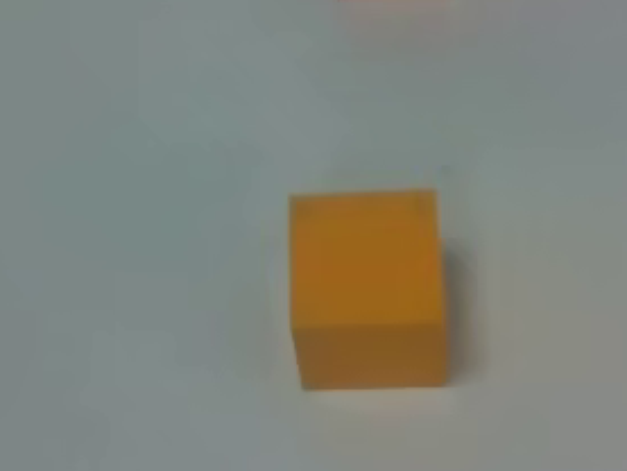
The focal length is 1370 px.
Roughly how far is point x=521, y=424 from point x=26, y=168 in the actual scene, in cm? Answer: Best guess: 17.2 centimetres.
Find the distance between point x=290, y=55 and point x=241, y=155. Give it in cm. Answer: My estimate is 4.4 centimetres.
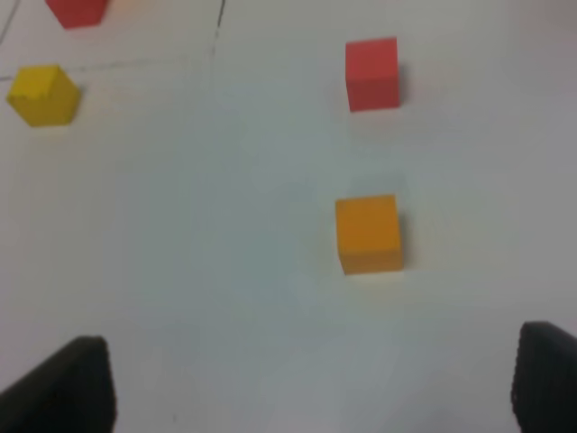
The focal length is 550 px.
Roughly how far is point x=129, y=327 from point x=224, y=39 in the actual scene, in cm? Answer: Best guess: 28.7 centimetres.
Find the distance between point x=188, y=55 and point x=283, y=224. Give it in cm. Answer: My estimate is 21.4 centimetres.
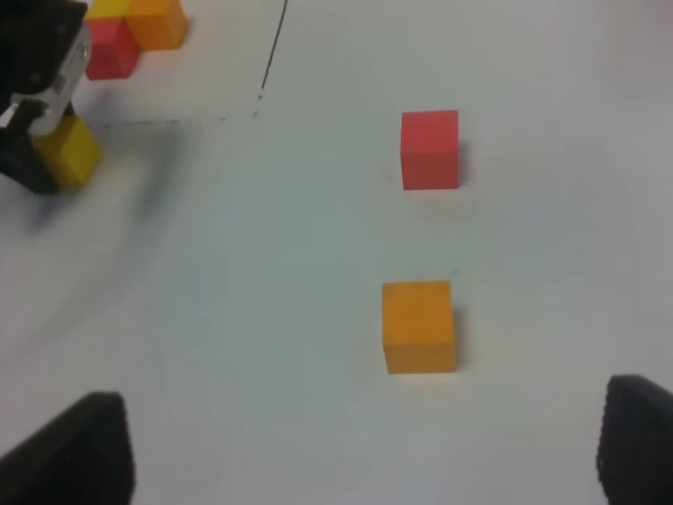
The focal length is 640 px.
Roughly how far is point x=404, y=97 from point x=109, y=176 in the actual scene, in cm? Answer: Best guess: 24.9 centimetres.
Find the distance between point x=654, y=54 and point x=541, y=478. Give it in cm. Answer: My estimate is 37.9 centimetres.
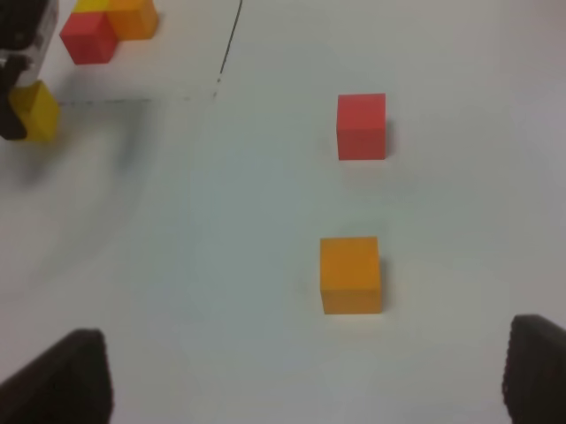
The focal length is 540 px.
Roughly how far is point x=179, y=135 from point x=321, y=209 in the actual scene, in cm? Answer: Best guess: 16.5 centimetres.
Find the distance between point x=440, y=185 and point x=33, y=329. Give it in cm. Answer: My estimate is 33.5 centimetres.
